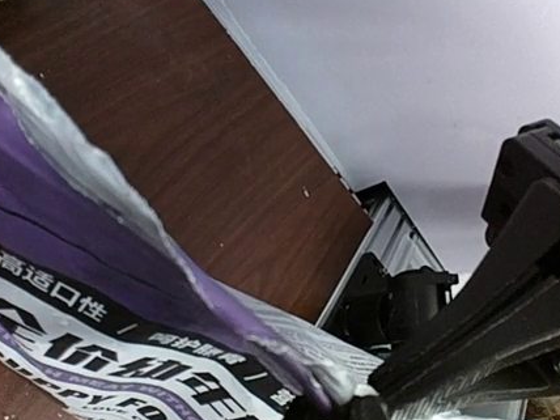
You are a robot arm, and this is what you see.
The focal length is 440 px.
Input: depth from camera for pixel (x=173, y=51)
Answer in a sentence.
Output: That's 18.7 inches.
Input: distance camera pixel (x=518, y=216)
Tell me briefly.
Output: 4.4 inches from the camera.
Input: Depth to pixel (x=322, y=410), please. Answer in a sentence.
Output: It's 3.4 inches away.
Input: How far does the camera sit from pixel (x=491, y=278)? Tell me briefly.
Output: Around 4.2 inches.
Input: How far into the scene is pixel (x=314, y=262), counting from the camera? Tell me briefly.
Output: 20.6 inches from the camera.
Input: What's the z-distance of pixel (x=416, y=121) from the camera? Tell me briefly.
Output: 22.2 inches, roughly.
